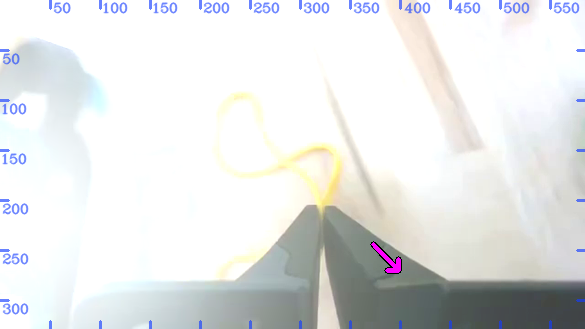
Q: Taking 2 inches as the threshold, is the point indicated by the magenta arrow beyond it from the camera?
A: yes
